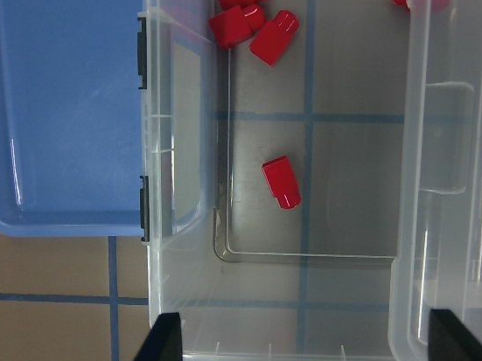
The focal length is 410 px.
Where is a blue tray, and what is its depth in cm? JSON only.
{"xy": [65, 149], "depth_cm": 48.2}
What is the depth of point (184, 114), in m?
0.358
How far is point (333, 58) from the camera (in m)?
0.462
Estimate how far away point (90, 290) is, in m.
0.506
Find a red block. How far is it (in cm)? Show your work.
Location: (273, 38)
Edges: (259, 58), (291, 13)
Size in pixels = sqrt((291 - 259)^2 + (58 - 13)^2) = 55 px
Physical size ≈ 5.9 cm
Depth = focal length * physical size / size in pixels = 410 * 5.9 / 55 = 44.0 cm
